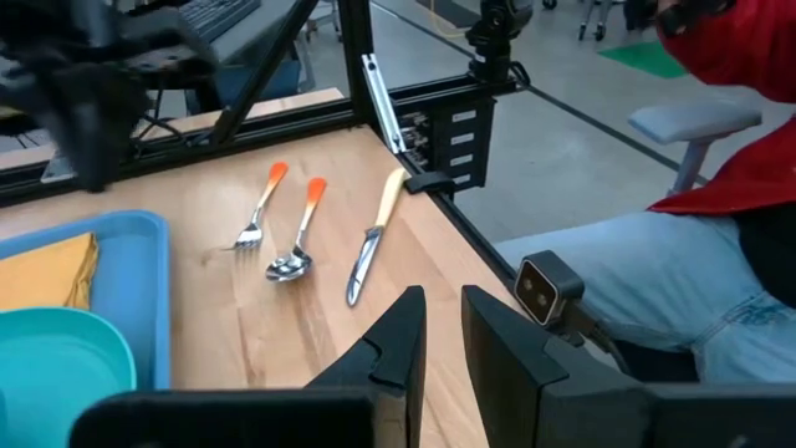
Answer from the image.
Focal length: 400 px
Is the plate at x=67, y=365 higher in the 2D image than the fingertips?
No.

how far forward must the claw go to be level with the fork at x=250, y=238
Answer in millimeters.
Roughly 303 mm.

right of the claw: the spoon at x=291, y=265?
No

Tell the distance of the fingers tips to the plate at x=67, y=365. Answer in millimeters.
Approximately 356 mm.

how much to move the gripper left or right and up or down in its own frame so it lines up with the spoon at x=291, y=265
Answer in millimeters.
Move the gripper 116 mm left and 110 mm down.

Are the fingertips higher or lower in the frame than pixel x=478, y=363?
In the frame, the fingertips appear higher than pixel x=478, y=363.

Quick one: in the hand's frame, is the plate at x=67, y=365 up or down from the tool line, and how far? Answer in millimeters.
The TCP, moving up or down in the gripper frame to center on the plate at x=67, y=365, needs to go 155 mm down.

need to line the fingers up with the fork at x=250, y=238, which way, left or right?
Left, that's it.

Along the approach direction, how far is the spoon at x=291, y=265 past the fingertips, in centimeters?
About 25.3 cm, forward only.

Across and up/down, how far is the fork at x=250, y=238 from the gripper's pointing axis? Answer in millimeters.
To center the fork at x=250, y=238 on the tool axis, the gripper moves 172 mm left and 101 mm down.

